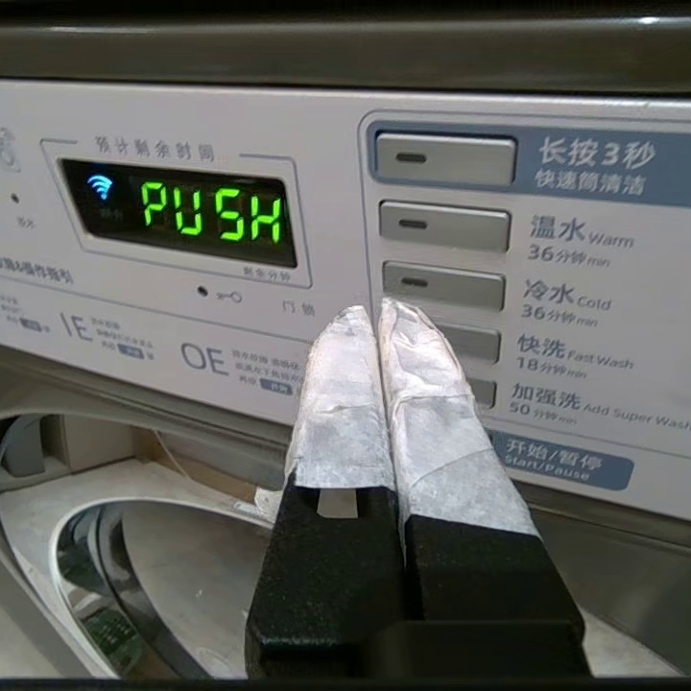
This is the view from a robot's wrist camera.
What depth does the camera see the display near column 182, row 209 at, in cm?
17.6 centimeters
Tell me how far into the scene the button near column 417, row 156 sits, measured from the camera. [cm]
13.4 centimeters
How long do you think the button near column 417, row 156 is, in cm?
2.9 centimeters
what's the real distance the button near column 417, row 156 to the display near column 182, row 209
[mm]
73 millimeters
